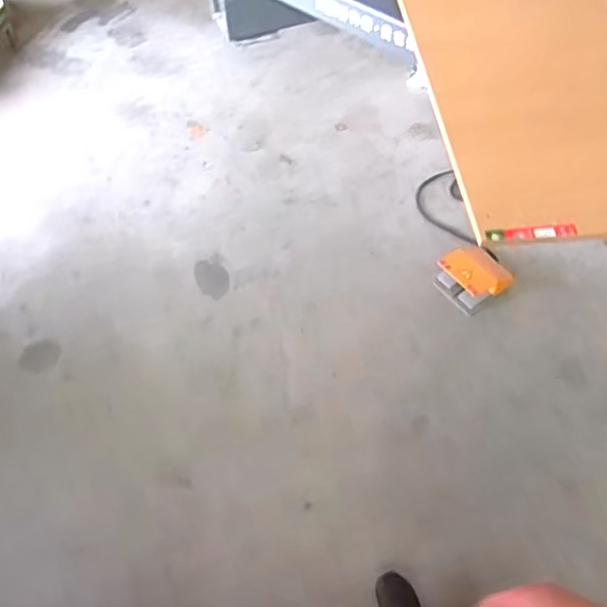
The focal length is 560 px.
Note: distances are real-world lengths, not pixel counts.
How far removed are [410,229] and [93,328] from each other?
3.799ft

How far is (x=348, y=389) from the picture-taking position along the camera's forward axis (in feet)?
5.515

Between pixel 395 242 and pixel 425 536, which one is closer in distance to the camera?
pixel 425 536

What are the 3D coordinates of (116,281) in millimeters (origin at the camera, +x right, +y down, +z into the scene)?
(-633, -75, 1889)

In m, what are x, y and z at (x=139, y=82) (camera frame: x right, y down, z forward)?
(-0.691, -0.932, 2.361)

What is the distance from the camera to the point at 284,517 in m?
1.527

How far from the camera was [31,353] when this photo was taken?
1.733 m

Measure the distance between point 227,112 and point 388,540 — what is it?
176.2 cm

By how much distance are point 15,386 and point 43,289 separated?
0.334 meters

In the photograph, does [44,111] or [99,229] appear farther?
[44,111]

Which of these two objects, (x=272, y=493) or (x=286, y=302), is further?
(x=286, y=302)

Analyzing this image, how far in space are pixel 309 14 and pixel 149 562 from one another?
157.5 cm

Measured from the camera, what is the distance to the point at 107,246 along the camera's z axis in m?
1.966

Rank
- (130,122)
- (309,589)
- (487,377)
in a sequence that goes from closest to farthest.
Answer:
(309,589), (487,377), (130,122)

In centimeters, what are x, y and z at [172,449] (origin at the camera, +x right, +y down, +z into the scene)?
(-37.2, 41.2, 158.2)

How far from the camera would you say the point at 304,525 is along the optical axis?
1518 millimetres

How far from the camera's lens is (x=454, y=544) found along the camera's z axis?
1509 millimetres

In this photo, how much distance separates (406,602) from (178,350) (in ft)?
3.056

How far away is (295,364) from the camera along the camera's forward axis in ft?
5.588

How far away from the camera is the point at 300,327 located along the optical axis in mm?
1757

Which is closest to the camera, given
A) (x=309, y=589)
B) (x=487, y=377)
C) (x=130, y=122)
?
(x=309, y=589)

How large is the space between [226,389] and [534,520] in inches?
36.73

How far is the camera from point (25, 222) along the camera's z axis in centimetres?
198.3
